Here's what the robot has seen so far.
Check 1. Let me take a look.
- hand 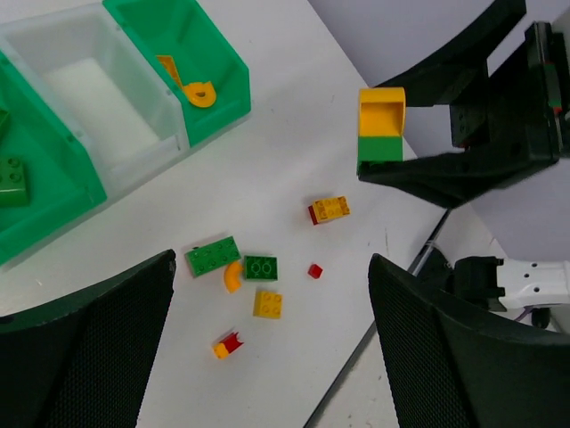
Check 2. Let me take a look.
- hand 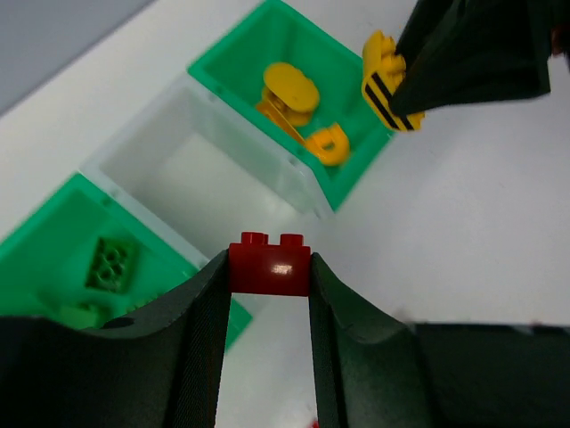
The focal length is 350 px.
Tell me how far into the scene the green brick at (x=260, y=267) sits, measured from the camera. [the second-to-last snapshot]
About 46.5 centimetres.
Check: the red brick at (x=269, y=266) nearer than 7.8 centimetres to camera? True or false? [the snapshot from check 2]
False.
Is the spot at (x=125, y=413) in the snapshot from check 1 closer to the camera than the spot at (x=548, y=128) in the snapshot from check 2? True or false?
True.
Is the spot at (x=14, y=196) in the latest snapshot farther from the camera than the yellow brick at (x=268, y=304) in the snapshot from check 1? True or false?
False.
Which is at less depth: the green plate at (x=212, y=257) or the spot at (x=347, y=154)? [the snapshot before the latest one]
The green plate at (x=212, y=257).
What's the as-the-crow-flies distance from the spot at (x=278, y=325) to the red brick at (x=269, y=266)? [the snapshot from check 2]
About 21.2 centimetres.
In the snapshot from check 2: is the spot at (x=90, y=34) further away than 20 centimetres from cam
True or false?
True.
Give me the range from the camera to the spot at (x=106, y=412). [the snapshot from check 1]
About 9.3 centimetres.
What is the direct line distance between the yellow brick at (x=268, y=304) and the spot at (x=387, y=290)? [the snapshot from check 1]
About 35.3 centimetres.
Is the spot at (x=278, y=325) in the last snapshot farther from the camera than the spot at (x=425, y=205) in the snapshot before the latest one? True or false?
False.
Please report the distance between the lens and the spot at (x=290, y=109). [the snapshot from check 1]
About 60.1 centimetres.
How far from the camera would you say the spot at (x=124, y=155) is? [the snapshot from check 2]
About 29.0 centimetres.
